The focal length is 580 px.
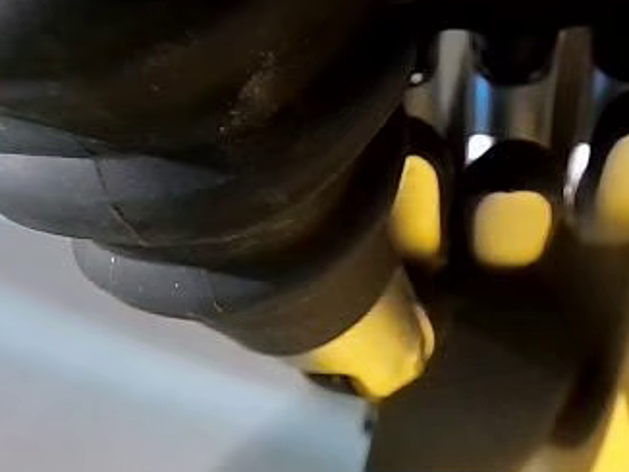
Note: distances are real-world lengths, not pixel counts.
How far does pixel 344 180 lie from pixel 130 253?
0.029 m

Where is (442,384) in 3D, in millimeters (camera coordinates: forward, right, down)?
(146, 33, 38)

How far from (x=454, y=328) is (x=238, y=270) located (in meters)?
0.077

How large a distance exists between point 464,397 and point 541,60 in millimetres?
86

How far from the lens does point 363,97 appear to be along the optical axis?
0.065 meters

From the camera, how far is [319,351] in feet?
0.337

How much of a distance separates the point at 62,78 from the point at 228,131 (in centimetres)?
1.5

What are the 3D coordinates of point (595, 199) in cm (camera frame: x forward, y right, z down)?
(11.1, 5.7, -0.8)

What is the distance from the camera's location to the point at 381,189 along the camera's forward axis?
0.266 feet

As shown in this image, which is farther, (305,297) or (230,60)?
(305,297)

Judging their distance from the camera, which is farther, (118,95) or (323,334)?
(323,334)

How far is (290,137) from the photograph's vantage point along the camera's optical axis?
6.2 cm

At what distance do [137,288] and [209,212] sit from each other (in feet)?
0.076

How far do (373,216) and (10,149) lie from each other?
42 mm

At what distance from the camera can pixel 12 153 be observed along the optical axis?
7.0 centimetres

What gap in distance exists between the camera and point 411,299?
116 millimetres

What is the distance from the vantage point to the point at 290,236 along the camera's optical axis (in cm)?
7.5

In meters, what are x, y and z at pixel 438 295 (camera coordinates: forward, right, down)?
(0.137, 0.030, 0.014)

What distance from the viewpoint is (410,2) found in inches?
2.91

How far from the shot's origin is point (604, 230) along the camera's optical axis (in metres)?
0.116
